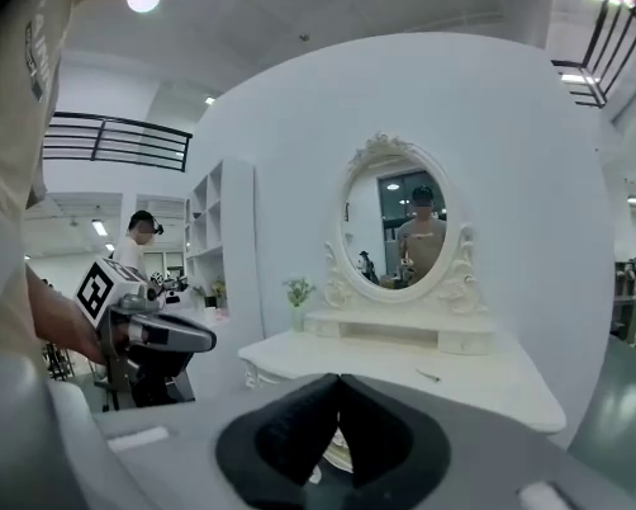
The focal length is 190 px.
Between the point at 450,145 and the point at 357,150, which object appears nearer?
the point at 450,145

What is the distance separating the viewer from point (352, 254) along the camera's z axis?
34.82 inches

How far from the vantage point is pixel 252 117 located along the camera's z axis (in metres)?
1.515

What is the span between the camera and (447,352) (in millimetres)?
490

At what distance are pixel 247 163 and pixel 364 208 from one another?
3.406 ft

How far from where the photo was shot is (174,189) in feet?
8.563

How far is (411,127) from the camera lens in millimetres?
710

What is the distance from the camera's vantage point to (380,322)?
25.26 inches

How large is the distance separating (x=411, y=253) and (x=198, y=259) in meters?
1.645

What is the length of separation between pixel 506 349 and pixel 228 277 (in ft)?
4.707

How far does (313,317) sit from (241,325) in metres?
0.658

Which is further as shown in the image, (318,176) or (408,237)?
(318,176)

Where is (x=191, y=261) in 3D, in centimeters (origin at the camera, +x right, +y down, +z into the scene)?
(-115.4, 4.0, 162.2)

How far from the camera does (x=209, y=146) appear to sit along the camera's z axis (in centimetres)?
210.3

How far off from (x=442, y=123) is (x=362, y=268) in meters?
0.721

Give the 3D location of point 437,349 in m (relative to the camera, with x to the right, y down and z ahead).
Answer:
(0.400, 0.312, 0.520)

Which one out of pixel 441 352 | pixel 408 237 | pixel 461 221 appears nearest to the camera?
pixel 441 352

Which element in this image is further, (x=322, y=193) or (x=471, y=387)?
(x=322, y=193)

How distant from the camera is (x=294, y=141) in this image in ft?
3.824

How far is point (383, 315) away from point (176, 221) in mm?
3605

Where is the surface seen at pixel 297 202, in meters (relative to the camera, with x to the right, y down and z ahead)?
(-0.125, -0.310, 1.129)

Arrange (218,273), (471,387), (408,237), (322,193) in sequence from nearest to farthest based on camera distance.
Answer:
(471,387), (408,237), (322,193), (218,273)

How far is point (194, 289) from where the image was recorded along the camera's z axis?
1.504m
